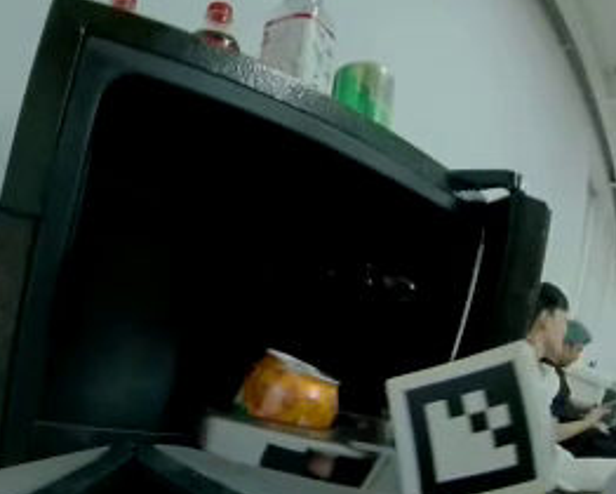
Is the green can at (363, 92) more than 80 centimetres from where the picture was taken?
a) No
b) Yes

a

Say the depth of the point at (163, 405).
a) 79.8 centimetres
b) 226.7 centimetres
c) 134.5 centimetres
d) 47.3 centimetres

d

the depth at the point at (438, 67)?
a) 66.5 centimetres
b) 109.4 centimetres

b

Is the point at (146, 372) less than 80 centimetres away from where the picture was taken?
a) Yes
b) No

a

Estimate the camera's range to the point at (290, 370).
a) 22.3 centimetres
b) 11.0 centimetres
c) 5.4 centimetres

a

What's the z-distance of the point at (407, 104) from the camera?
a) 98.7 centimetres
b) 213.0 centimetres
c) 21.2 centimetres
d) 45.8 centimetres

a

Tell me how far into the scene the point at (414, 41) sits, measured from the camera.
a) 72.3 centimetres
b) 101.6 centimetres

b

